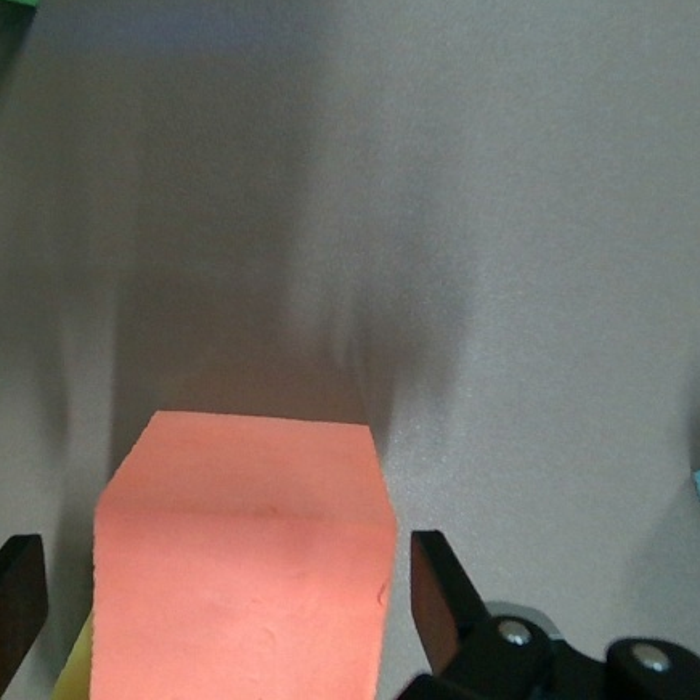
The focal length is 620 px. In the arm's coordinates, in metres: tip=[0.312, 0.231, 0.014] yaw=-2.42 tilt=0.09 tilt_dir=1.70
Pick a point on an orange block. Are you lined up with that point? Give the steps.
Orange block: at (246, 527)
Where the gripper would land: (229, 543)
Offset right in the picture ≈ 0.008 m
Offset up in the picture ≈ 0.025 m
Picture right, in the arm's axes = (cos(yaw), sin(yaw)) = (cos(-2.42), sin(-2.42)) = (-0.751, -0.661)
Picture up, in the arm's axes = (-sin(yaw), cos(yaw)) = (0.661, -0.751)
Move = offset right × picture right + offset up × picture up = 0.008 × (-0.751, -0.661) + 0.025 × (0.661, -0.751) = (0.011, -0.024) m
New position = tip + move = (0.312, 0.231) + (0.011, -0.024) = (0.323, 0.207) m
Distance to move = √(0.011² + (-0.024)²) = 0.026 m
Lined up (within 0.02 m)? 0.026 ≥ 0.02, so no
